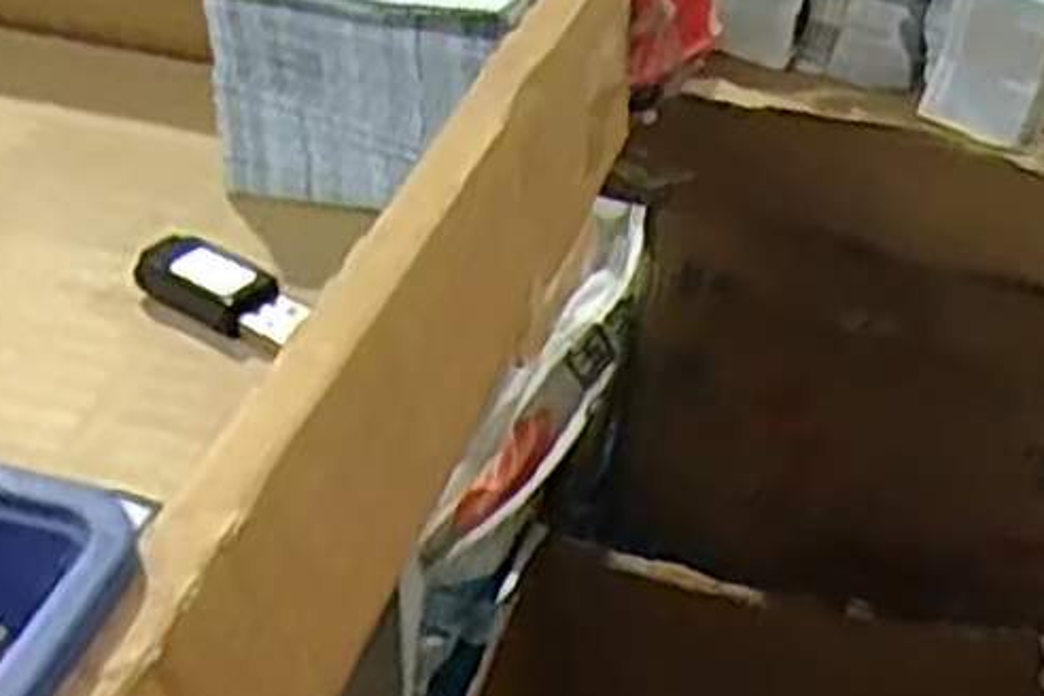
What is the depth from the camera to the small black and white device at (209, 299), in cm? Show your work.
Opposite edges: (139, 253), (297, 327)
Actual size across the line of sight ≈ 3.7 cm
Size in pixels = sqrt((297 - 139)^2 + (327 - 253)^2) = 174 px
Focal length ≈ 1530 px
Depth = focal length * actual size / size in pixels = 1530 * 3.7 / 174 = 32.5 cm
